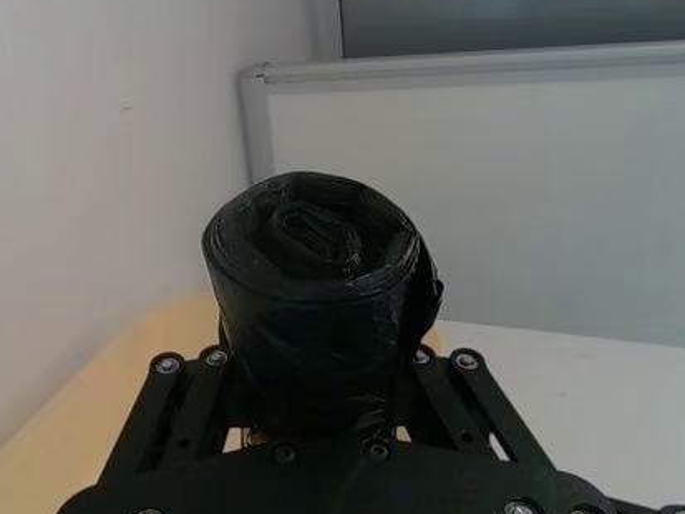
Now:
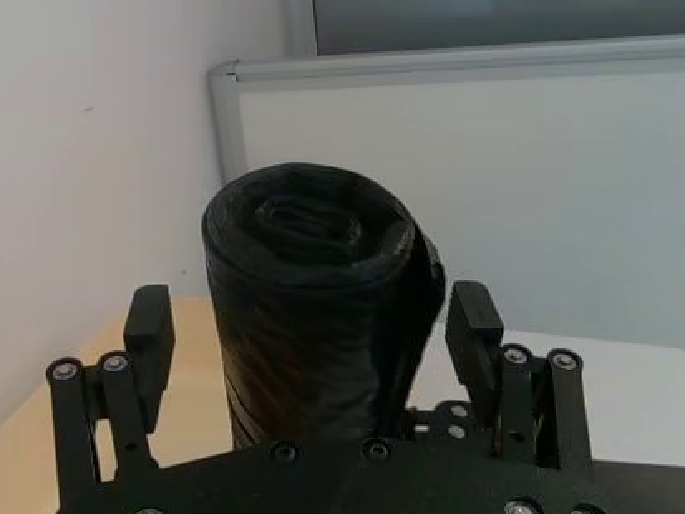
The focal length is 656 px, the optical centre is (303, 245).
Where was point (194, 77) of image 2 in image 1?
[224, 78]
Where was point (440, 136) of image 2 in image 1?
[464, 138]
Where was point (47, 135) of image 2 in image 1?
[84, 133]
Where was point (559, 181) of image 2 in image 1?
[582, 184]
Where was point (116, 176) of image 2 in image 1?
[148, 174]
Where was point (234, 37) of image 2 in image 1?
[262, 40]
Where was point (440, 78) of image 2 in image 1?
[464, 81]
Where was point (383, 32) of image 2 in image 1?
[409, 35]
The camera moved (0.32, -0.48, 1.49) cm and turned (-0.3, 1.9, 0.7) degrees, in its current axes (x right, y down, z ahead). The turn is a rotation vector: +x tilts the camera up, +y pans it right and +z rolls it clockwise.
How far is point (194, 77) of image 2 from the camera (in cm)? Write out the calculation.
Same point in image 1: (224, 78)
Lens distortion: small
Corrected for the turn = (224, 78) rotated by (0.3, -1.9, -0.7) degrees = (200, 75)
Disparity in x = 200 - 194 = 6 px, too small to triangulate
Depth by eye ≈ 71.1 cm
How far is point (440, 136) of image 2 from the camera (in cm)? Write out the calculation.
Same point in image 1: (464, 138)
Lens distortion: small
Corrected for the turn = (464, 138) rotated by (0.3, -1.9, -0.7) degrees = (440, 133)
Disparity in y = 133 - 136 = -3 px, too small to triangulate
Depth by eye ≈ 73.5 cm
